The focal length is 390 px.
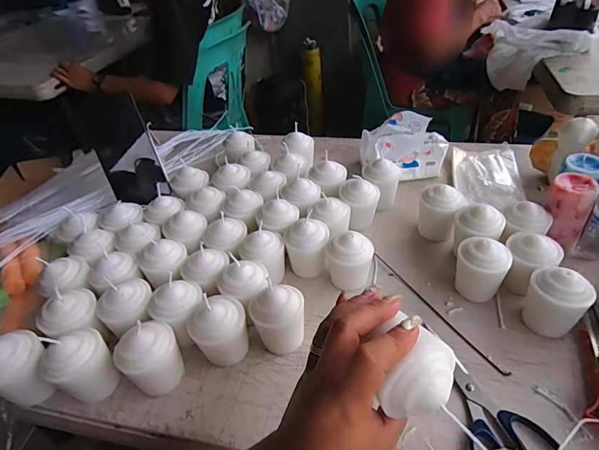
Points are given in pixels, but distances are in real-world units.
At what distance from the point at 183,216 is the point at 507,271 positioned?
0.40 m

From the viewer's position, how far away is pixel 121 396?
1.365 feet

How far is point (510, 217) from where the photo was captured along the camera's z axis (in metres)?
0.49

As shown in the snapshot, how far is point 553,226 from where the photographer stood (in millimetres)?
486

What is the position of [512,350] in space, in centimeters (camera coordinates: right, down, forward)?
(22.5, 13.2, 40.8)

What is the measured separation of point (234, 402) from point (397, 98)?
130.6 cm

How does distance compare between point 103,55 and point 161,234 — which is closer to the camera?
point 161,234

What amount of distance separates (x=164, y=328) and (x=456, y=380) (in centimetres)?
29.6

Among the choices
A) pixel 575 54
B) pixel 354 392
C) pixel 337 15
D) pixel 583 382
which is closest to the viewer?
pixel 354 392

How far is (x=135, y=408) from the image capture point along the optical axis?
1.322 ft

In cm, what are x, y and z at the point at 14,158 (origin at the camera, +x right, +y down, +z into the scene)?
(-105.5, -24.6, 148.9)

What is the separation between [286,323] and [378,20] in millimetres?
1503

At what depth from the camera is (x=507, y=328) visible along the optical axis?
43.1cm

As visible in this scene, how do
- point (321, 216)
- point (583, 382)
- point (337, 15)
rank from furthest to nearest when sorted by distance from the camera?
point (337, 15) → point (321, 216) → point (583, 382)

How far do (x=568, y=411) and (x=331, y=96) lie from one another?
6.739ft

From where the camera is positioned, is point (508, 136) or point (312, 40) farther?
point (312, 40)

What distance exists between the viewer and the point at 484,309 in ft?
1.48

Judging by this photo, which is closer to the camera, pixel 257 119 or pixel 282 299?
pixel 282 299

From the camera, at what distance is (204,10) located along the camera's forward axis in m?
1.15

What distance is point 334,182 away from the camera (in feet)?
1.90

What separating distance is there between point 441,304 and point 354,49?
190.5 centimetres

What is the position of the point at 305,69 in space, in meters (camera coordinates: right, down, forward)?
(0.031, -0.828, 2.103)

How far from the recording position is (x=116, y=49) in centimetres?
150.1
